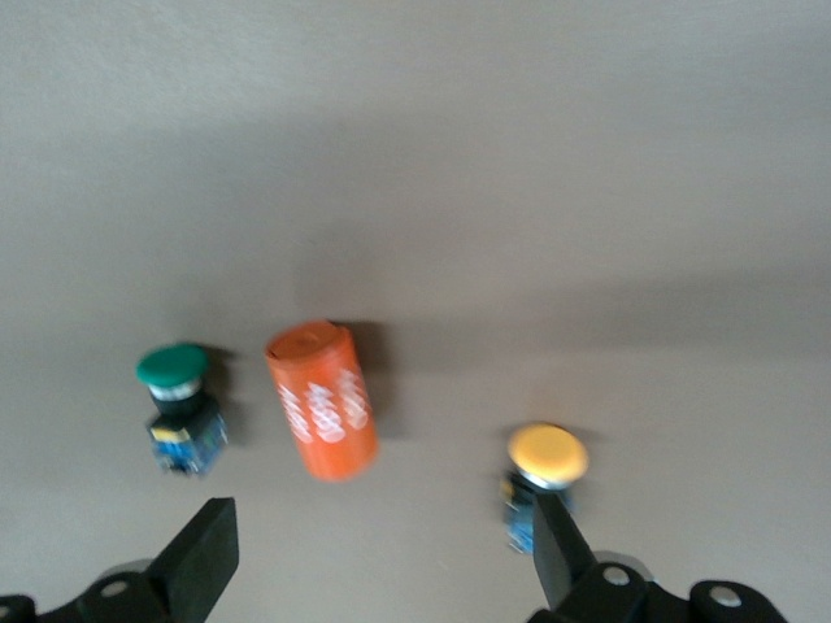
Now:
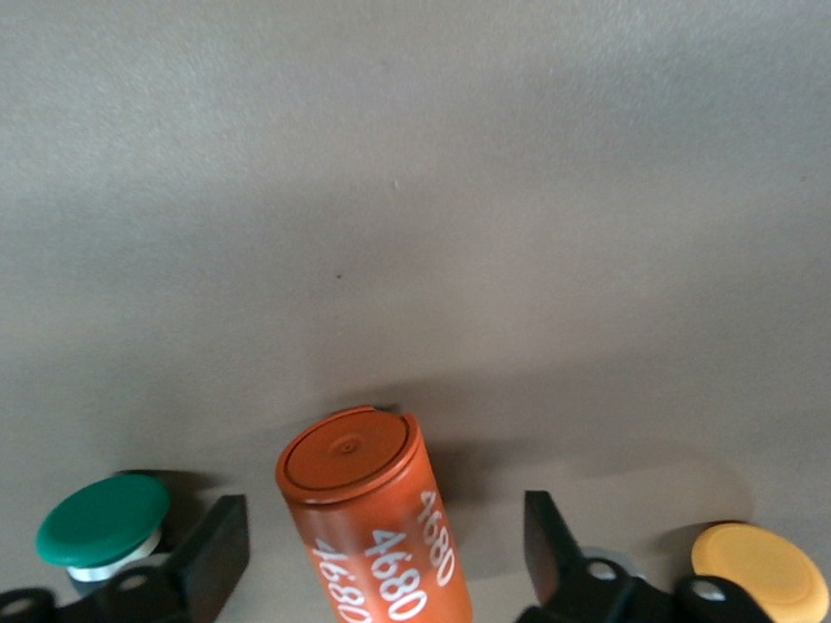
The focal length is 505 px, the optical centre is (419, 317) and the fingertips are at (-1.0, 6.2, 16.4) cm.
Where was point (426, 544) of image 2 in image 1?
[345, 401]
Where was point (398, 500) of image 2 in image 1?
[327, 370]
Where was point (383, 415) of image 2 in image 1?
[330, 325]
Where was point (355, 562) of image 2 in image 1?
[301, 401]
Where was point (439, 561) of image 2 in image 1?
[355, 414]
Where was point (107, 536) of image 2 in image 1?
[172, 373]
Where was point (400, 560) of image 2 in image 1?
[329, 406]
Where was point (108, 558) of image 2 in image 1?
[172, 384]
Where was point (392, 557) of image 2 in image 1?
[324, 404]
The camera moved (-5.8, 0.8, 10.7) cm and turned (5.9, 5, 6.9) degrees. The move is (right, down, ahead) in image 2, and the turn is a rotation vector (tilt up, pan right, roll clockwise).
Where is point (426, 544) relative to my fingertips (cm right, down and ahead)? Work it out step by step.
In image 1: (345, 401)
Lens distortion: small
Corrected for the turn = (345, 401) rotated by (-5.9, -5, -6.9) degrees = (311, 469)
Shift in x = 311 − 426 = -115 px
Pixels from centre = 311 − 419 = -108 px
Depth = (focal length × move right − pixels from centre × move ahead) ÷ shift = (505 × (-5.8) − (-108) × 10.7) ÷ (-115) = (-2929 − (-1155.6)) ÷ (-115) = -1773.4 ÷ (-115) = 15.4 cm
Right of the camera = (x − centre x) × depth ÷ focal length = (426 − 419) × 15.4 ÷ 505 = 0.2 cm
Down from the camera = (y − centre y) × depth ÷ focal length = (544 − 317) × 15.4 ÷ 505 = 6.9 cm
Offset = (right, down, depth) − fingertips = (0.2, 6.9, 15.4) − (-1.0, 6.2, 16.4) = (1.2, 0.7, -1.0) cm
Between the fingers? yes
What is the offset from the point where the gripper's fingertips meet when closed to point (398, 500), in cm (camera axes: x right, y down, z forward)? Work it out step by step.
In image 1: (327, 370)
Lens distortion: small
Corrected for the turn = (327, 370) rotated by (-5.9, -5, -6.9) degrees = (289, 439)
Shift in x = 289 − 398 = -109 px
Pixels from centre = 289 − 419 = -130 px
Depth = (focal length × move right − pixels from centre × move ahead) ÷ shift = (505 × (-5.8) − (-130) × 10.7) ÷ (-109) = (-2929 − (-1391)) ÷ (-109) = -1538 ÷ (-109) = 14.1 cm
Right of the camera = (x − centre x) × depth ÷ focal length = (398 − 419) × 14.1 ÷ 505 = -0.6 cm
Down from the camera = (y − centre y) × depth ÷ focal length = (500 − 317) × 14.1 ÷ 505 = 5.1 cm
Offset = (right, down, depth) − fingertips = (-0.6, 5.1, 14.1) − (-1.0, 6.2, 16.4) = (0.4, -1.1, -2.3) cm
Between the fingers? maybe
